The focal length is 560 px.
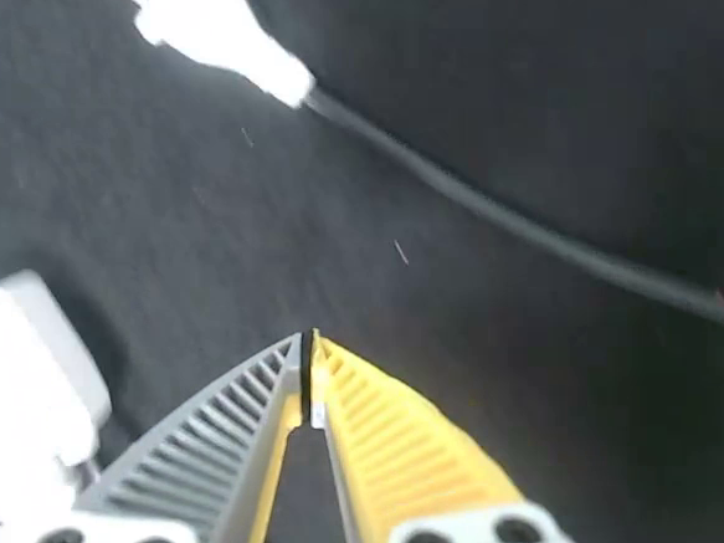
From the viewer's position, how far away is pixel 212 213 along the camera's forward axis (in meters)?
0.152

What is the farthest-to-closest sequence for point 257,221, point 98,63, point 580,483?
point 580,483 → point 257,221 → point 98,63

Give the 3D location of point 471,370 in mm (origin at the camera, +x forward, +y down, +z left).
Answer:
(180, 31, -34)

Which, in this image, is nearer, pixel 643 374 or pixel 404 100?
pixel 404 100

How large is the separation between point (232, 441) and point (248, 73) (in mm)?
88

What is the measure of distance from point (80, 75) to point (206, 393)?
8.7cm

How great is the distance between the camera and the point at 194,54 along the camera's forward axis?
13.3 cm

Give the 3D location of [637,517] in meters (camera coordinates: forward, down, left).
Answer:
(0.214, 0.090, -0.101)

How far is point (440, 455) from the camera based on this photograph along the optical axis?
94mm

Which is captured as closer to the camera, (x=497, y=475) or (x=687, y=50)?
(x=497, y=475)

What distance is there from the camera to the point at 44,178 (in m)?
0.146

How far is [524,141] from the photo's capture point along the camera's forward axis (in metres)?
0.147

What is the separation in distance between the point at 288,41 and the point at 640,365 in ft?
0.466

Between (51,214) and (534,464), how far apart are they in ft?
0.566

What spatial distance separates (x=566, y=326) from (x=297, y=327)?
8.1cm

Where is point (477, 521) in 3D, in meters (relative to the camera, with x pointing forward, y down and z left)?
(0.077, 0.033, -0.015)

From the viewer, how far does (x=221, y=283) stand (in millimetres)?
163

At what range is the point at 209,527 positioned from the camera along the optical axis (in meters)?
0.076

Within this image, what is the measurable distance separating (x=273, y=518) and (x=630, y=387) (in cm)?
13.0

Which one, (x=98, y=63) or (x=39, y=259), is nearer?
(x=98, y=63)

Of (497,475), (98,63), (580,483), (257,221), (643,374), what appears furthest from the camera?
(580,483)

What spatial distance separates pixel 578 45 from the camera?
0.450 feet

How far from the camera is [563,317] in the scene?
0.173 meters
